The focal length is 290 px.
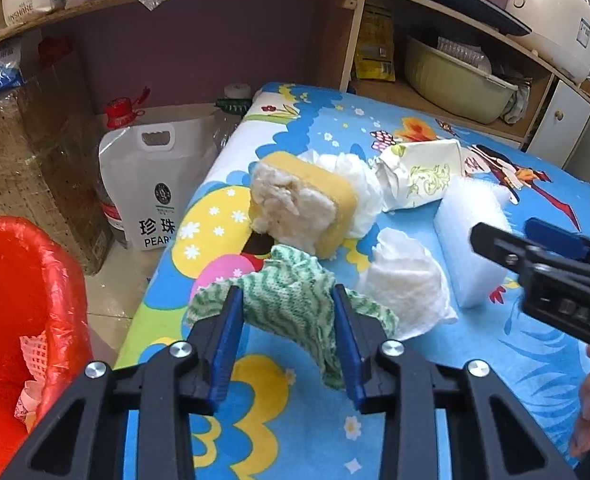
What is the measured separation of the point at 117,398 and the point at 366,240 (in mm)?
188

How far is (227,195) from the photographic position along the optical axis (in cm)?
22.4

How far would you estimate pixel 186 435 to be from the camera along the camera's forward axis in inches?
2.15

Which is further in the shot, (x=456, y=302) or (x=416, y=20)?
(x=416, y=20)

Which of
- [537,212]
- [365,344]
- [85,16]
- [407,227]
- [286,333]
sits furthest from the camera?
[85,16]

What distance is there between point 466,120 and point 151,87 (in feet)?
2.478

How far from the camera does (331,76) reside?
45.0cm

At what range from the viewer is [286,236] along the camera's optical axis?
0.606ft

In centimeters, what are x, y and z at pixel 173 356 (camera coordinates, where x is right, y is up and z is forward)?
(-3.4, -3.3, 7.3)

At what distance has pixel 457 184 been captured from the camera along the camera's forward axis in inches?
7.90

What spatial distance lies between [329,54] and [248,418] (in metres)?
0.544

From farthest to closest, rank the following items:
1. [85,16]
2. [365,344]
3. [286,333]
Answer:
[85,16], [286,333], [365,344]

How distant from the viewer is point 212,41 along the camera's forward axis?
0.562 m

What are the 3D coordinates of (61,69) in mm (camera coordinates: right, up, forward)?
(-526, 374, 413)

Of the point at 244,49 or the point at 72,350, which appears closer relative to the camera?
the point at 72,350

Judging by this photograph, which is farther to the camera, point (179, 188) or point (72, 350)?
point (179, 188)

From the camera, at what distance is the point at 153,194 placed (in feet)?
1.833

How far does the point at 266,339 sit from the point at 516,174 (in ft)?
1.395

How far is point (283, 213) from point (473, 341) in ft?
0.515

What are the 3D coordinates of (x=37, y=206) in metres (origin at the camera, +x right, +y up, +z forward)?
(-0.595, 0.066, 0.477)

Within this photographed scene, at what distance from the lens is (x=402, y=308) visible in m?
0.133

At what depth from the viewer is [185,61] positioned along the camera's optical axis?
23.17 inches

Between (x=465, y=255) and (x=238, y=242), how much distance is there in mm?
159
